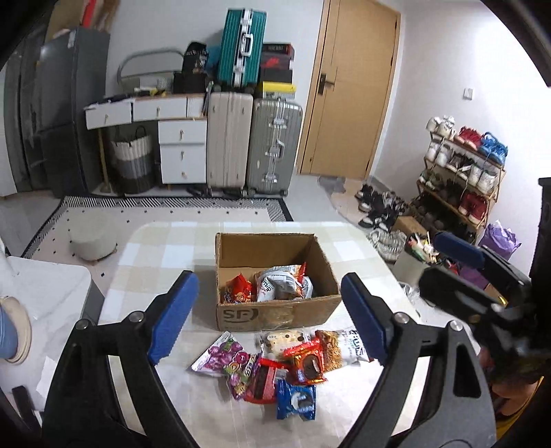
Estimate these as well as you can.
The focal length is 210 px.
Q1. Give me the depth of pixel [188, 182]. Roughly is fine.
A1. 1.5 m

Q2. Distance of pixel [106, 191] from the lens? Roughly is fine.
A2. 1.4 m

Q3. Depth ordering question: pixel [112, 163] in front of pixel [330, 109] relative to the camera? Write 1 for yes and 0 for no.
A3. 1

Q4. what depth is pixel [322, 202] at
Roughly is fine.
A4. 1.7 m

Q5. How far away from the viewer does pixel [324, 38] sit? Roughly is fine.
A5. 1.4 m

